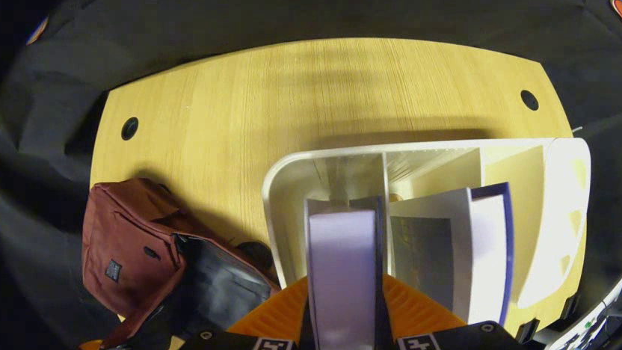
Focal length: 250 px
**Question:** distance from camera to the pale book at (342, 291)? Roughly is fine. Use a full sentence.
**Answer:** From the viewpoint of this photo, the pale book at (342, 291) is 104mm away.

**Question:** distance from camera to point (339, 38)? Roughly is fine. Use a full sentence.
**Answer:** From the viewpoint of this photo, point (339, 38) is 391mm away.

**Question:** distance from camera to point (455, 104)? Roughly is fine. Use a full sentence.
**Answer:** From the viewpoint of this photo, point (455, 104) is 347mm away.

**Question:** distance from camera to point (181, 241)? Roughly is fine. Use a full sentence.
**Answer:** From the viewpoint of this photo, point (181, 241) is 283mm away.

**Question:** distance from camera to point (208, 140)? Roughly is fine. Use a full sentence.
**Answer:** From the viewpoint of this photo, point (208, 140) is 388mm away.

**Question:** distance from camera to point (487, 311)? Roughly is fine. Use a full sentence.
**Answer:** From the viewpoint of this photo, point (487, 311) is 89mm away.

